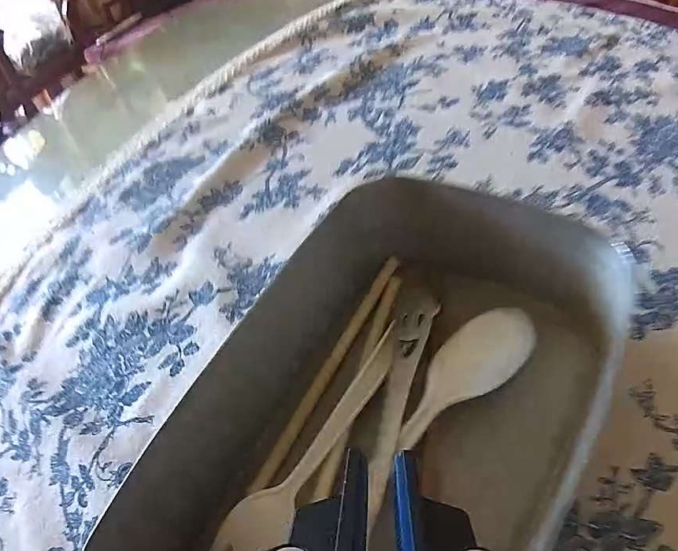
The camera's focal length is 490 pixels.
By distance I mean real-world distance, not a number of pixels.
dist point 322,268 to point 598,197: 17.1 cm
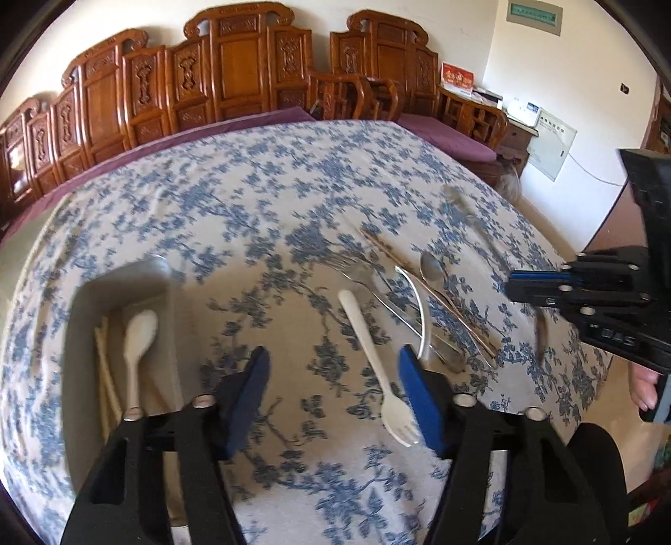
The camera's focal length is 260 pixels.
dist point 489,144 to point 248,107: 123.2 cm
